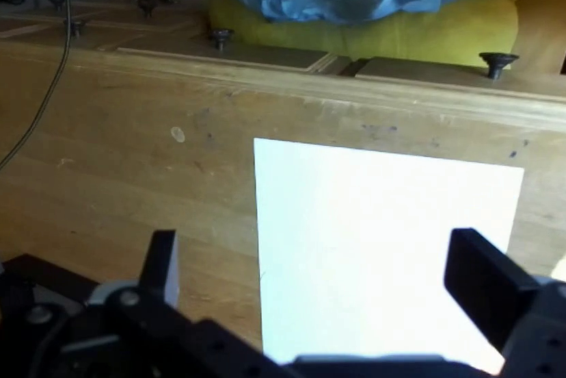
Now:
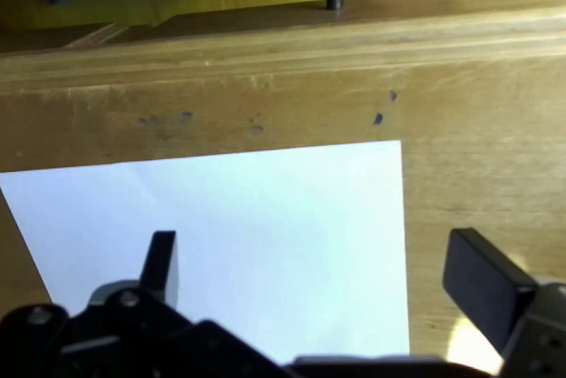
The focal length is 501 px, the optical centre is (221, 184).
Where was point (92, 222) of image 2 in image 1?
[306, 180]
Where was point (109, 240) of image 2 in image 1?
[313, 193]
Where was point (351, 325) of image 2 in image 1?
hidden
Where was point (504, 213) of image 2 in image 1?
out of view
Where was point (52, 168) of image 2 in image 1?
[294, 142]
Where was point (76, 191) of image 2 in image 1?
[303, 159]
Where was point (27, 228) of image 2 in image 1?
[261, 175]
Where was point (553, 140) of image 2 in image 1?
out of view
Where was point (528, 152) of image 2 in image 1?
out of view
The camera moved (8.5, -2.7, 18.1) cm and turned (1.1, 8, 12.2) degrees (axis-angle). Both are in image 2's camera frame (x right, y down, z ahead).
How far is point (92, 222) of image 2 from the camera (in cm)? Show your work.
Match in image 1: (306, 180)
Lens distortion: small
Without the rotation = (306, 180) rotated by (-1.1, -8, -12.2) degrees = (234, 179)
Parallax in x = 234 - 92 = 142 px
Pixels from centre = 234 - 221 = 13 px
Depth = (focal length * move right - pixels from centre * move ahead) / parallax = (501 * 8.5 - 13 * 18.1) / 142 = (4258.5 - 235.3) / 142 = 4023.2 / 142 = 28.3 cm
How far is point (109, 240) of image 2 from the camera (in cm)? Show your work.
Match in image 1: (313, 193)
Lens distortion: small
Without the rotation = (313, 193) rotated by (-1.1, -8, -12.2) degrees = (243, 190)
Parallax in x = 243 - 109 = 134 px
Pixels from centre = 243 - 221 = 22 px
Depth = (focal length * move right - pixels from centre * move ahead) / parallax = (501 * 8.5 - 22 * 18.1) / 134 = (4258.5 - 398.2) / 134 = 3860.3 / 134 = 28.8 cm
